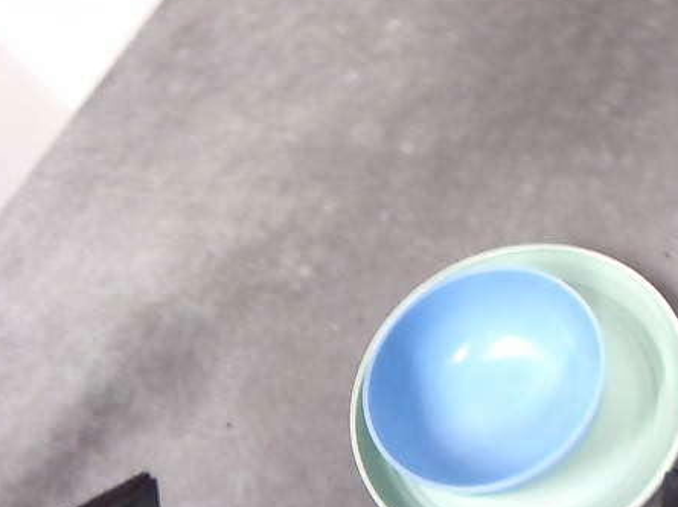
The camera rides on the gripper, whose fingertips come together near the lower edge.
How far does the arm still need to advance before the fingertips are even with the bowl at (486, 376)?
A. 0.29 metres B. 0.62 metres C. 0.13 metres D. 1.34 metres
A

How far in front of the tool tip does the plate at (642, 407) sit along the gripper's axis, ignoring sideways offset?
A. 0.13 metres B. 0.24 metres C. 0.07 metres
B

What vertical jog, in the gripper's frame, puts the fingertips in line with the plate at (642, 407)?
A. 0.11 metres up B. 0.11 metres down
B

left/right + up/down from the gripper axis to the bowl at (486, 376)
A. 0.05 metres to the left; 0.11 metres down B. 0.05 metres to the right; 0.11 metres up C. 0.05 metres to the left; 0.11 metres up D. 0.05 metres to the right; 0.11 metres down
D

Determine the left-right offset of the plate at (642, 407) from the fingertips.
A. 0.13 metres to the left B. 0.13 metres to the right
B

